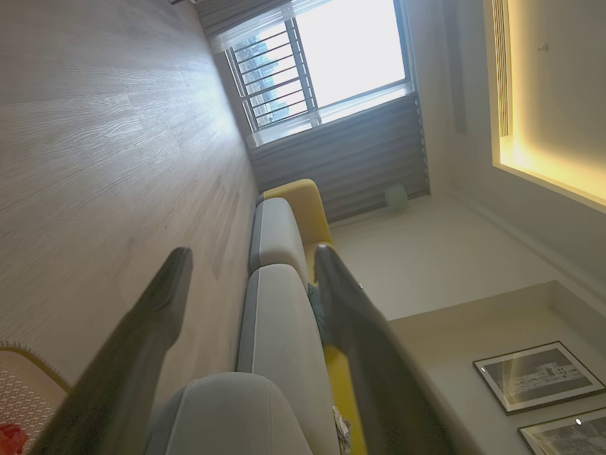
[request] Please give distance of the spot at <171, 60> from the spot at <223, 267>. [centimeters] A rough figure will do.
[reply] 118 centimeters
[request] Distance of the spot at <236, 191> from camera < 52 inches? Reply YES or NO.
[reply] NO
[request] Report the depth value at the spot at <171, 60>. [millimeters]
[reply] 1609 millimeters
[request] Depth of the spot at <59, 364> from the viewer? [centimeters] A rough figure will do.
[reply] 52 centimeters
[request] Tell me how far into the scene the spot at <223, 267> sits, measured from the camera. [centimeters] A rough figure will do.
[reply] 154 centimeters
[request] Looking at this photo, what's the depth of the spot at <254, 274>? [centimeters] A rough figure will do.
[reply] 185 centimeters
